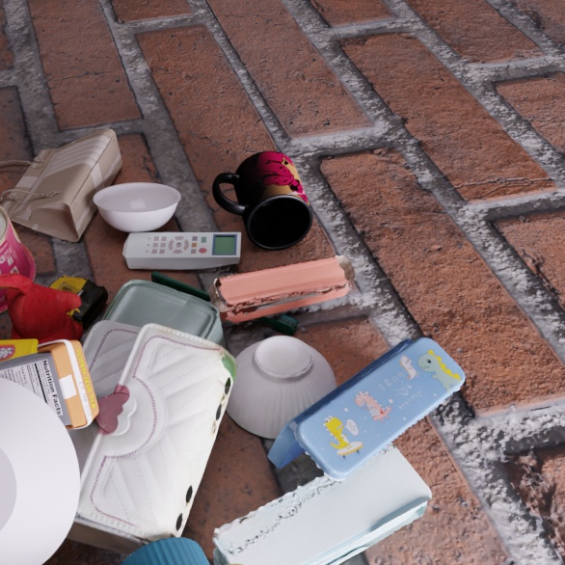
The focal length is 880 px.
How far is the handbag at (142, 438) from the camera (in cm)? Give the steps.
Edges: (159, 324), (126, 553)
Physical size ≈ 20.9 cm
Size in the image = √((159 − 126)² + (553 − 324)²) = 231 px
Distance = focal length × physical size / size in the image = 880 × 20.9 / 231 = 79.6 cm
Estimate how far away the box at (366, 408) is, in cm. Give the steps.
Edges: (275, 466), (438, 344)
Physical size ≈ 19.5 cm
Size in the image = √((438 − 275)² + (466 − 344)²) = 204 px
Distance = focal length × physical size / size in the image = 880 × 19.5 / 204 = 84.1 cm
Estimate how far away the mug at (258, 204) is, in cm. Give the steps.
Edges: (242, 161), (292, 246)
Physical size ≈ 12.2 cm
Size in the image = √((292 − 242)² + (246 − 161)²) = 99 px
Distance = focal length × physical size / size in the image = 880 × 12.2 / 99 = 108.4 cm
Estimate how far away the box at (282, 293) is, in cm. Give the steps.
Edges: (211, 301), (353, 271)
Physical size ≈ 16.3 cm
Size in the image = √((353 − 211)² + (301 − 271)²) = 145 px
Distance = focal length × physical size / size in the image = 880 × 16.3 / 145 = 98.9 cm
